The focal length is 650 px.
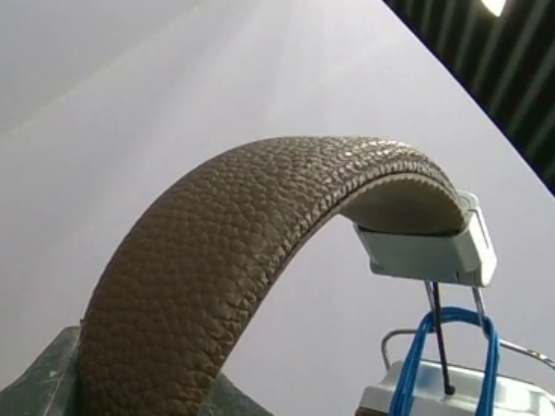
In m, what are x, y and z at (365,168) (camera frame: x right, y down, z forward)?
(0.016, -0.007, 0.129)

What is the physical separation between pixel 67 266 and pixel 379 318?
46.0 cm

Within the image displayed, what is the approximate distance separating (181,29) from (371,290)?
51.0cm

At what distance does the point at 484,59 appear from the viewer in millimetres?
3493

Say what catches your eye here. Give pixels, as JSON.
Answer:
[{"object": "band", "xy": [190, 269]}]

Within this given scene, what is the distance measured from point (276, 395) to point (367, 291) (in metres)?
0.180

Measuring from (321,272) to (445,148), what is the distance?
22.9cm

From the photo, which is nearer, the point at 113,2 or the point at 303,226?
the point at 303,226

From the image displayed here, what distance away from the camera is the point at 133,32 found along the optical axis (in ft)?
3.420

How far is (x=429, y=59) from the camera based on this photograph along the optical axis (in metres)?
0.971

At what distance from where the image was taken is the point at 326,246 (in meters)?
0.910

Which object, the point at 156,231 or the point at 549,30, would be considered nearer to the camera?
the point at 156,231

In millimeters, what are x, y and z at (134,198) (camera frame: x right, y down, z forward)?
(-218, -16, 980)

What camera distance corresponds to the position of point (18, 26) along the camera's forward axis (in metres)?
0.897

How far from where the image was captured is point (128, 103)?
1033mm

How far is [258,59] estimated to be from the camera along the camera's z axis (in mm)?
1021

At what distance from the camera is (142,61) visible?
3.454 feet

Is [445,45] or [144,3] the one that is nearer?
[144,3]
